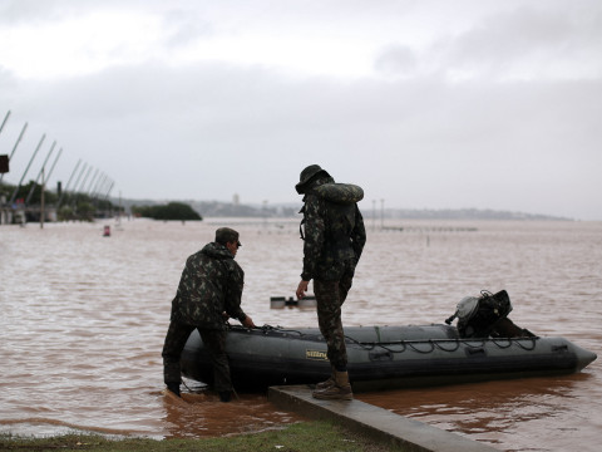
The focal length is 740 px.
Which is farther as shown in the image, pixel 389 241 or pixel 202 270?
pixel 389 241

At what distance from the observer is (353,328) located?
1013 cm

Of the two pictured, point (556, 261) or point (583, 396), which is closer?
point (583, 396)

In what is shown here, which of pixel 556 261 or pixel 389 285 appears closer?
pixel 389 285

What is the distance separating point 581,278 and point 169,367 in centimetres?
2279

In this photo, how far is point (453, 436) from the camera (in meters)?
6.03

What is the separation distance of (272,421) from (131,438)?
5.03 feet

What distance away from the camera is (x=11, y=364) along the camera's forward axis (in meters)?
10.3

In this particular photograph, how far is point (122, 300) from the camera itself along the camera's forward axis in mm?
18575

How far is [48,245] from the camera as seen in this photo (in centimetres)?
4751

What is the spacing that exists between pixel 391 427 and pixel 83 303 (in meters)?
13.0

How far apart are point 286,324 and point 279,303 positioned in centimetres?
245

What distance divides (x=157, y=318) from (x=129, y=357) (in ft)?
14.5

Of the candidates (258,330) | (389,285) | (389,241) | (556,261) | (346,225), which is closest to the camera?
(346,225)

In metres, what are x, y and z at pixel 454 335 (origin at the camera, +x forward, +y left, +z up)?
(10.49, -2.16, -1.54)

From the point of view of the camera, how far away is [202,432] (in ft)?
23.6

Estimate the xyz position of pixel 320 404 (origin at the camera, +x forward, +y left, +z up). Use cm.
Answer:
(720, -19, -173)

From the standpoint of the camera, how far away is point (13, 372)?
982 cm

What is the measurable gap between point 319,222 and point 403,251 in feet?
149

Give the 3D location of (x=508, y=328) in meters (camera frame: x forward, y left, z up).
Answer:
(10.33, -2.86, -1.41)

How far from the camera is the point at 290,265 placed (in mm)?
34653

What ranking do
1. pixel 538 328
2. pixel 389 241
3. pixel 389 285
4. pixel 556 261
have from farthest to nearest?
pixel 389 241 > pixel 556 261 > pixel 389 285 > pixel 538 328

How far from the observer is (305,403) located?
7447mm
